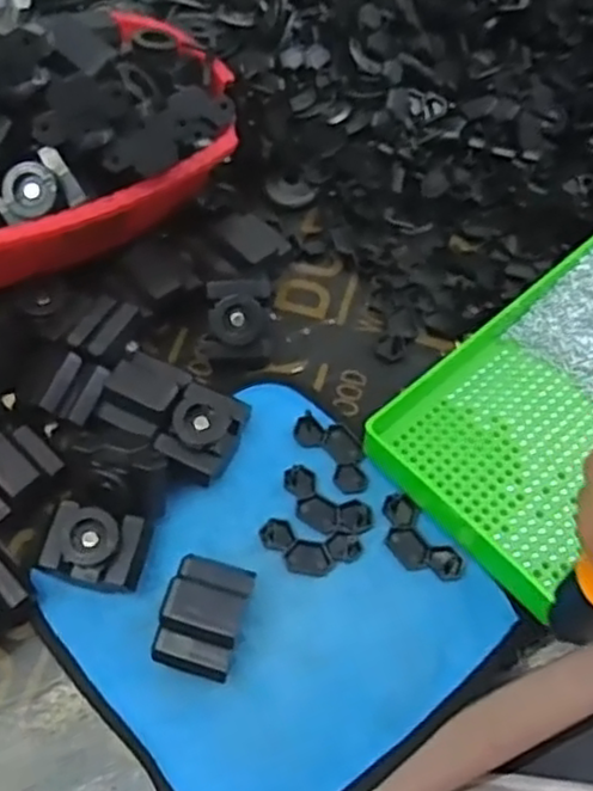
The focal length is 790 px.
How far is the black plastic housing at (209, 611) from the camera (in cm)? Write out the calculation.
Opposite edges: (217, 560), (182, 671)
Actual size ≈ 6.1 cm
Size in the image = √((217 - 182)² + (671 - 560)²) = 116 px
Depth = focal length × actual size / size in the image = 790 × 6.1 / 116 = 41.5 cm
